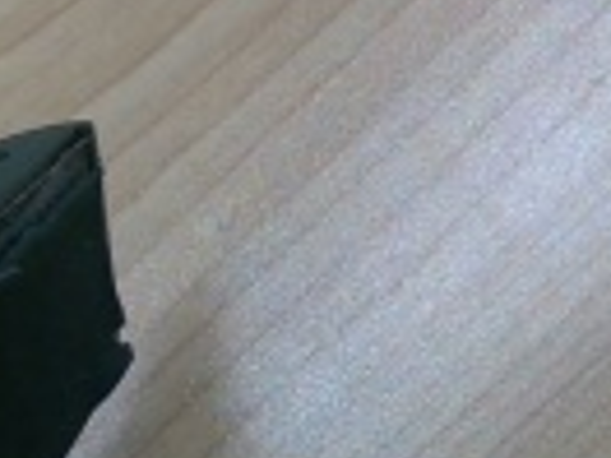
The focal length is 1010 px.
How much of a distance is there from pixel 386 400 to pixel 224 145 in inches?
1.51

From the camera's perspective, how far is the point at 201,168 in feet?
0.419

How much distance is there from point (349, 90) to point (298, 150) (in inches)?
0.41

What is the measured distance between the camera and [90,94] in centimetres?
13.4

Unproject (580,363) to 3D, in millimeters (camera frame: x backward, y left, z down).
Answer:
(-111, -31, 15)

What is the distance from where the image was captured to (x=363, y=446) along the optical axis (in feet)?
0.368

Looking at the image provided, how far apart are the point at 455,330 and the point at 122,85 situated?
0.177 ft

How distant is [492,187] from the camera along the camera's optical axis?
4.74 inches

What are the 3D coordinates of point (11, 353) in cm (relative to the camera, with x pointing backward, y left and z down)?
(-8.3, 2.2, 1.0)

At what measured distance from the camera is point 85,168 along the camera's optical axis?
0.095 m

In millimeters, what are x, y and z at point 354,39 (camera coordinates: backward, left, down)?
(-131, -7, -25)

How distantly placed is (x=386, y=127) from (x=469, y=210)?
0.050ft

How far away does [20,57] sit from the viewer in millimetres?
138

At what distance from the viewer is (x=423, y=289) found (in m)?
0.117

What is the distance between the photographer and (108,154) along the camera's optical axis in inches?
5.13

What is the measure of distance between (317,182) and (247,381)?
25mm

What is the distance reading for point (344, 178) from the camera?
0.124 meters
